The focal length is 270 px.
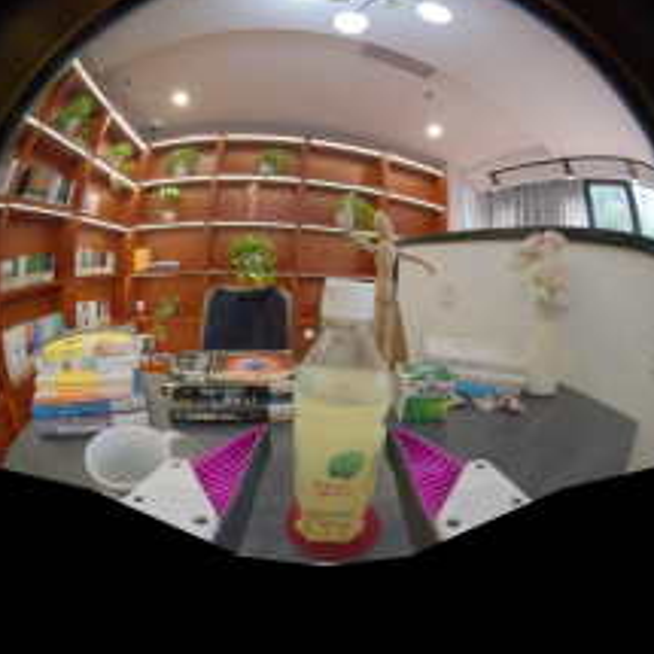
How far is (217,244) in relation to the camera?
2.145m

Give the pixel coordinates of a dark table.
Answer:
(549, 442)

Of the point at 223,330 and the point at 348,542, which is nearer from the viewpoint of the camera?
the point at 348,542

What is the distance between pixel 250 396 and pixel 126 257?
236.1 centimetres

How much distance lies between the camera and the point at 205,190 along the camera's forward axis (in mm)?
2018

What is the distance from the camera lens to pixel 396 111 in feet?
5.187

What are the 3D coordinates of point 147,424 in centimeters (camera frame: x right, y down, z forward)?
(-25.1, 13.7, 28.9)

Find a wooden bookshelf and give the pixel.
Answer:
(77, 223)

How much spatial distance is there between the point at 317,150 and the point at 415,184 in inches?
42.70

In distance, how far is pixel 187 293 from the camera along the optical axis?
2.158 meters

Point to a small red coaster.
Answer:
(336, 552)

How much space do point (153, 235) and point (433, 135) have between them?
2.797 m

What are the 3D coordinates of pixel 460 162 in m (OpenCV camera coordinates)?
(1.506, -1.842, 2.268)

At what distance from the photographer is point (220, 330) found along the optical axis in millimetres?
963

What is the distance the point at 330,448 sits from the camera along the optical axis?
123 mm

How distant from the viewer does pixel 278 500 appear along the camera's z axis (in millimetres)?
223

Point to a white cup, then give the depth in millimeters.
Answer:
(126, 454), 151 millimeters

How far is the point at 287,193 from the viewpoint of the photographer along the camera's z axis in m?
2.208

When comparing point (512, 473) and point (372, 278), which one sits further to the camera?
point (372, 278)

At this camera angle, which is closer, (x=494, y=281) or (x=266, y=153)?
(x=494, y=281)

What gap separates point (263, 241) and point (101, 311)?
5.175ft
